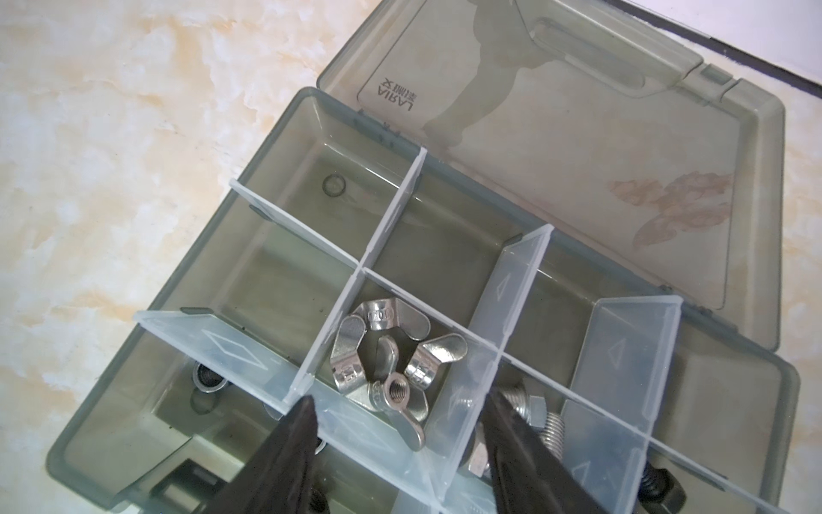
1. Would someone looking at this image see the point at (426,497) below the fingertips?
Yes.
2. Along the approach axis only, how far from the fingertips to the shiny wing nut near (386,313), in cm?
That'd be 8.1 centimeters.
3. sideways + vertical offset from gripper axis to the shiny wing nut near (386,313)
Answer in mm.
Shift 11 millimeters left and 24 millimeters down.
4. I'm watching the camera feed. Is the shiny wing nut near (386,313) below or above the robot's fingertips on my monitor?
The shiny wing nut near (386,313) appears above the robot's fingertips in the frame.
